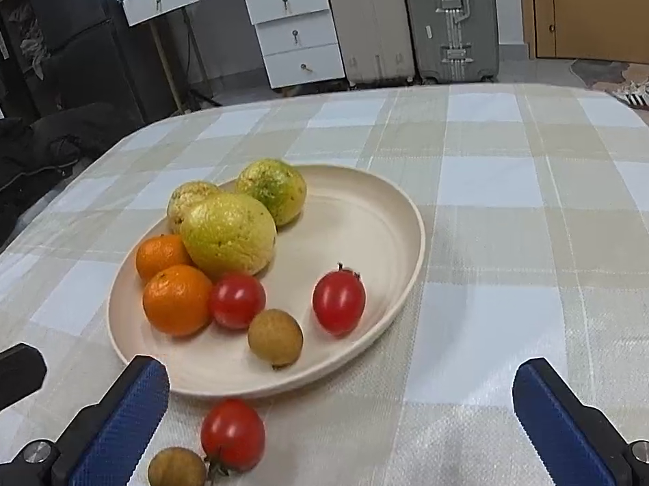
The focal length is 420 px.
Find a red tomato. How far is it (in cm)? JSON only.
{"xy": [236, 300], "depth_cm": 21.7}
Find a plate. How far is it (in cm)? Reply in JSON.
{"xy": [357, 220], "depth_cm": 28.5}
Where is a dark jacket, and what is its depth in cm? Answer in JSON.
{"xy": [7, 165], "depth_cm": 63.6}
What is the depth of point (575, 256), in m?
0.23
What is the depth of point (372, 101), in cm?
47.6
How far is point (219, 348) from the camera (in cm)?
22.3
